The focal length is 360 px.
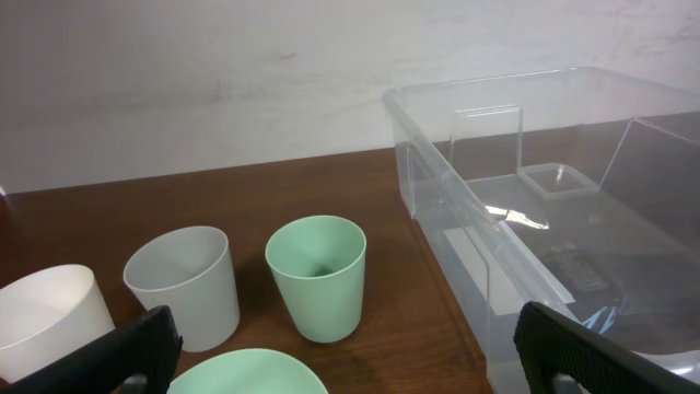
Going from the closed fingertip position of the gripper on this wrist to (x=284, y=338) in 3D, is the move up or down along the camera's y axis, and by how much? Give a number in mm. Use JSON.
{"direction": "down", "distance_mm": 85}

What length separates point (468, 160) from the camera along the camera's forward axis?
0.45 meters

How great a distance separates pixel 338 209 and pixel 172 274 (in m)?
0.22

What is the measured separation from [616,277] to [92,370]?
0.39m

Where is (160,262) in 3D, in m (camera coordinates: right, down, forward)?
(-0.161, 0.054, 0.296)

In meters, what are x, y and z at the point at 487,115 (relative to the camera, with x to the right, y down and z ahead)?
(0.162, -0.099, 0.422)

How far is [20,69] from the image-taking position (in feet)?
1.72

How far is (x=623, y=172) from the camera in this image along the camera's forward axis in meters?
0.38

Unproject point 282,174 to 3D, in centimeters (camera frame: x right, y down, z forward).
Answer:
(-11.2, -3.8, 57.9)

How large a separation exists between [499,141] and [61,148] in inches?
26.84

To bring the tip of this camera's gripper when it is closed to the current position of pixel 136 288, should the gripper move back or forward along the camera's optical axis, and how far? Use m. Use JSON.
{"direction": "forward", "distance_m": 0.150}

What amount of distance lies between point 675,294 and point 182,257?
0.43 m

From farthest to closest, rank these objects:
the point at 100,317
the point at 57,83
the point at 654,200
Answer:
the point at 57,83 → the point at 654,200 → the point at 100,317

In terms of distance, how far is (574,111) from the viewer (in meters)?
0.43

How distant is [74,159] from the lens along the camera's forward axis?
0.59 meters

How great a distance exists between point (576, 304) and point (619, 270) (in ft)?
0.22

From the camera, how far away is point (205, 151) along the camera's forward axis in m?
0.61

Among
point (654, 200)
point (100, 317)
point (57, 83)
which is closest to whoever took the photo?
point (100, 317)

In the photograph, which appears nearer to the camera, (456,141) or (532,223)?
(532,223)

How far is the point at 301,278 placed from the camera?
9.40 inches

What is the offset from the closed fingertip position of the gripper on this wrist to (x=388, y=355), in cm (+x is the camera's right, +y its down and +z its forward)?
(3.0, 8.9, 18.2)

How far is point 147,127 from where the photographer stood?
581 millimetres

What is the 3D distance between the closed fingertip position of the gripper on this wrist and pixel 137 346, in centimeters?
5.0

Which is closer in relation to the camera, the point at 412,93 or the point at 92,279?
the point at 92,279

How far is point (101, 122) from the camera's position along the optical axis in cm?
57.1

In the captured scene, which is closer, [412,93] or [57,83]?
[412,93]

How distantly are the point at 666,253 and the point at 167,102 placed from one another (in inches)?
26.33
